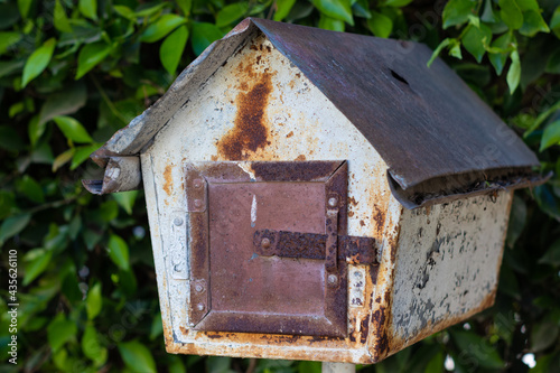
Prompt: how long is the metal latch at <314, 246> actually, not in the image
Reply in plain English.
Response: I make the metal latch at <314, 246> about 9.6 centimetres.

Prompt: 40 centimetres: is the rusty metal mailbox at <319, 194> wider than that? (Y/N)
Response: N.

Prompt: What is the distance between the camera and the metal latch at <314, 246>? Reply in plain English.
Response: The camera is 81.8 centimetres from the metal latch at <314, 246>.

Prompt: Verify: width of the rusty front door panel at <271, 246> > 9.2 centimetres? (Y/N)
Response: Y.

